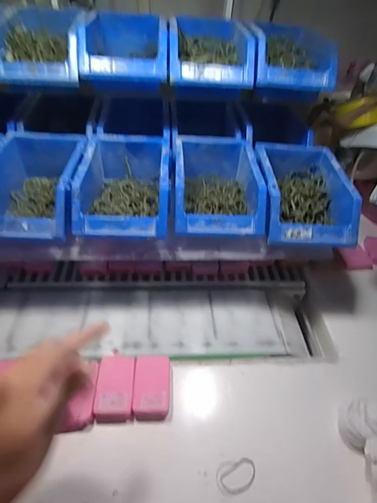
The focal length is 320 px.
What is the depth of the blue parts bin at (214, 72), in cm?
50.4
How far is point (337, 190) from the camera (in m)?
0.45
